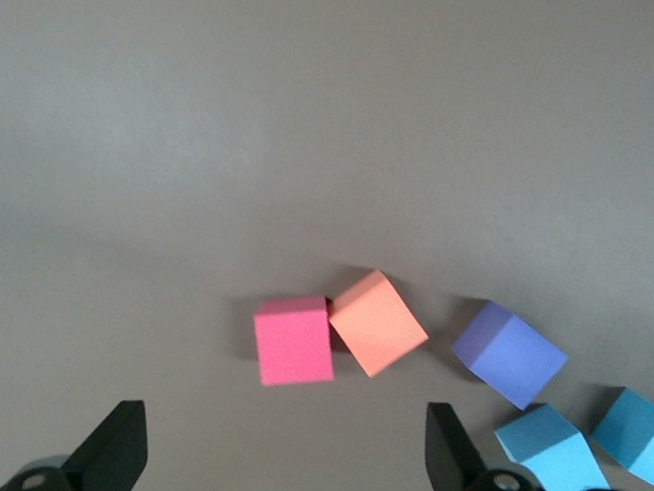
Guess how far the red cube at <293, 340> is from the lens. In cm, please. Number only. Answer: 39.7
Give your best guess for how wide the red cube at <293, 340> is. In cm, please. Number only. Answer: 6.1
